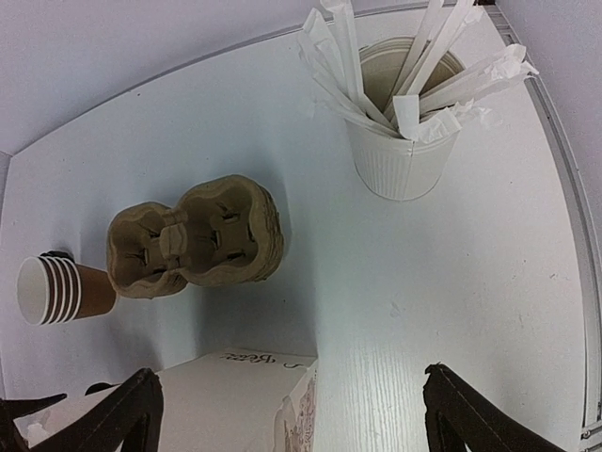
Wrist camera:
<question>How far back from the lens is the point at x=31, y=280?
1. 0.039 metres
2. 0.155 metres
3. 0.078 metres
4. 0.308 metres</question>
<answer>4. 0.308 metres</answer>
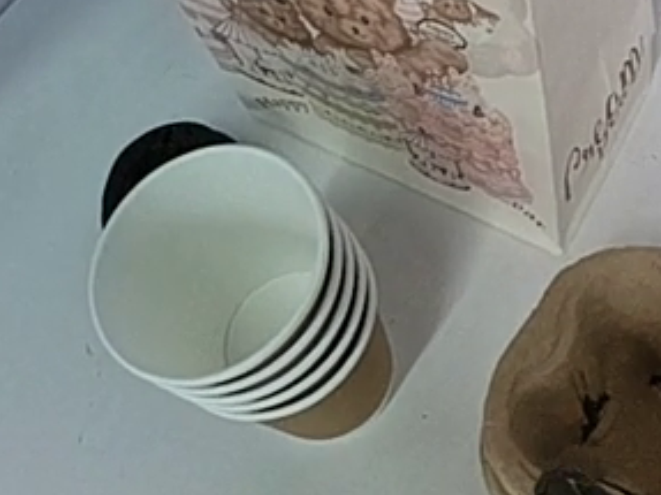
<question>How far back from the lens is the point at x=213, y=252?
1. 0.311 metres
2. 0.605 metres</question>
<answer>1. 0.311 metres</answer>
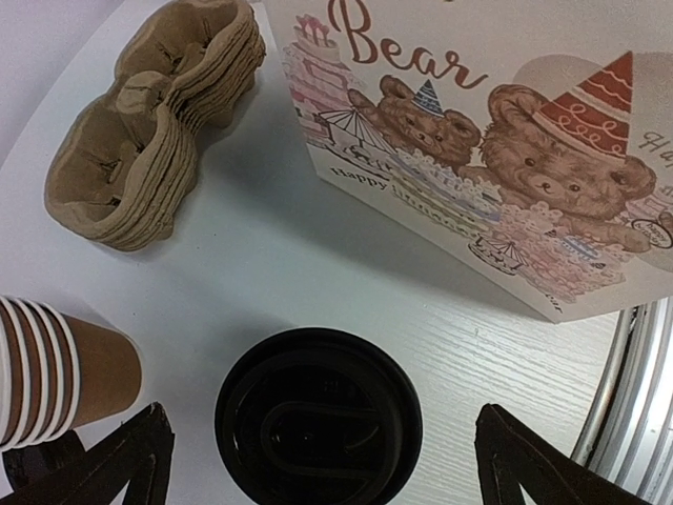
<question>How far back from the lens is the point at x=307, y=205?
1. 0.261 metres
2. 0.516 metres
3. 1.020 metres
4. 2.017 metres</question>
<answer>1. 0.261 metres</answer>
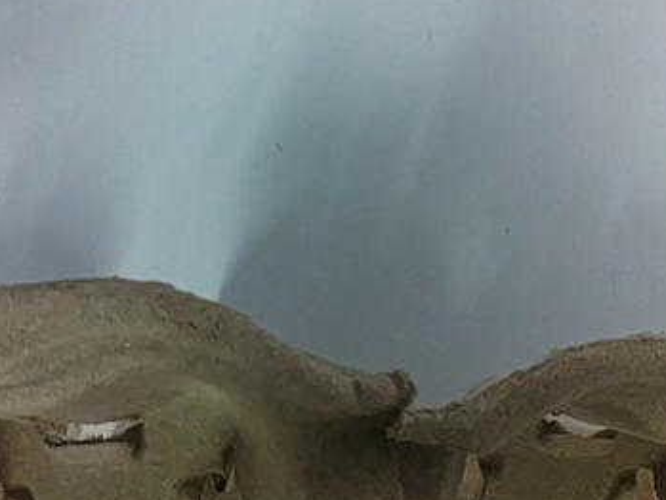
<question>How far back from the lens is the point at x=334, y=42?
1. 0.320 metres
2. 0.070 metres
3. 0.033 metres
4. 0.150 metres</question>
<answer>1. 0.320 metres</answer>
